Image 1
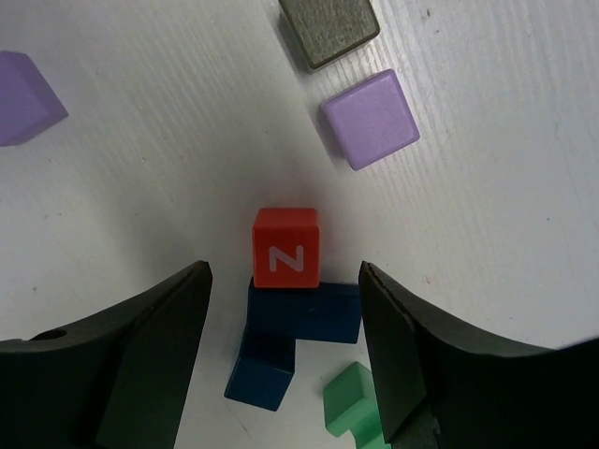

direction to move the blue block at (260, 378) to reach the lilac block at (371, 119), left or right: right
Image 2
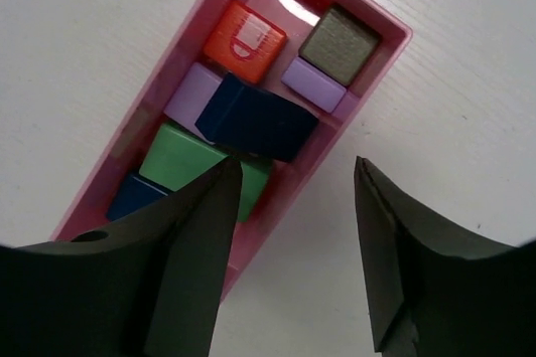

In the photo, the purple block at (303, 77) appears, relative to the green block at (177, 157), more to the right.
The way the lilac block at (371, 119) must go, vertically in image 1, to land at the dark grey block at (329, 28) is up.
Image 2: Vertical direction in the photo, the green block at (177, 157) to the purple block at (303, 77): up.
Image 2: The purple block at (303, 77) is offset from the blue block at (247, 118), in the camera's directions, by 0.025 metres right, 0.019 metres up and 0.010 metres forward.
